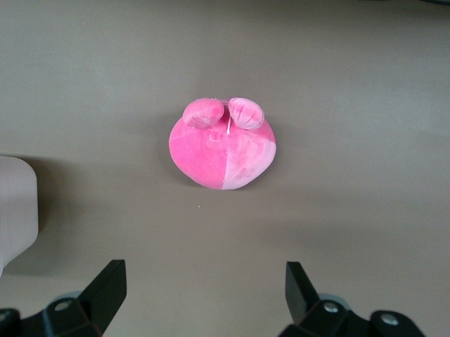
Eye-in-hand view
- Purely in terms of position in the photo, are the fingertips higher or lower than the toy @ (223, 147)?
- In the photo, the fingertips appear lower than the toy @ (223, 147).
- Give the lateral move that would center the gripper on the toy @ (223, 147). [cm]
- To be in line with the toy @ (223, 147), the fingertips should slide 0.9 centimetres to the right.
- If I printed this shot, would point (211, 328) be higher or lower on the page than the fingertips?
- Point (211, 328) is lower in the shot.
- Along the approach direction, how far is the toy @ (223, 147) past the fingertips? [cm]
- For the fingertips to be even with the toy @ (223, 147), the arm must advance 25.6 centimetres.
